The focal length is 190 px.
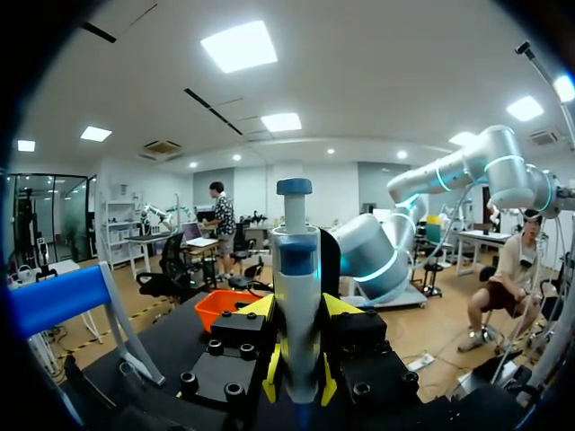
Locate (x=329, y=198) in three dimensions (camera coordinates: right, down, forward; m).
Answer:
(0.895, -0.699, 5.151)

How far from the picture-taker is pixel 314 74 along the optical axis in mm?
1618

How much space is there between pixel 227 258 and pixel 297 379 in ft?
9.58

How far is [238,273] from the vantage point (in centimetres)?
317.8

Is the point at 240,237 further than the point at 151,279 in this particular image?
Yes

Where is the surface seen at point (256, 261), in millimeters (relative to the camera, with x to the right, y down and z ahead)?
(-800, 747, 3705)

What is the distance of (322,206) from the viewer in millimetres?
5168

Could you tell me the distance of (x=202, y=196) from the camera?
5746mm

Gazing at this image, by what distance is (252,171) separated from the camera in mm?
5458

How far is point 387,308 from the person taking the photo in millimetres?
1870

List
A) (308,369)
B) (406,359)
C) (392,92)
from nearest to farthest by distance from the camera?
(308,369) → (406,359) → (392,92)

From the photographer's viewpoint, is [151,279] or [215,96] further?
[215,96]

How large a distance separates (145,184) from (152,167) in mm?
540

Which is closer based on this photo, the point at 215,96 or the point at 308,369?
the point at 308,369

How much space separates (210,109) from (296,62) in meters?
1.45

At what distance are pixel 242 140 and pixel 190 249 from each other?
107.58 inches

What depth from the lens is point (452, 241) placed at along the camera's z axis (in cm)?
329.0

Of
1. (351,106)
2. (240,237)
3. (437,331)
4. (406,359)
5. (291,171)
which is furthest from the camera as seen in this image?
(291,171)

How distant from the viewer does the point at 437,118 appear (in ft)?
6.86

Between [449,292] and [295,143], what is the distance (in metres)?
3.88

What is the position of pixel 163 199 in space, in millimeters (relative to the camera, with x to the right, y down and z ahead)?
(-3842, -709, 4481)

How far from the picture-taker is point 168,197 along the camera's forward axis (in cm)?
471.2

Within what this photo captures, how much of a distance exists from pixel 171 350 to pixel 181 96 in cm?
260.1
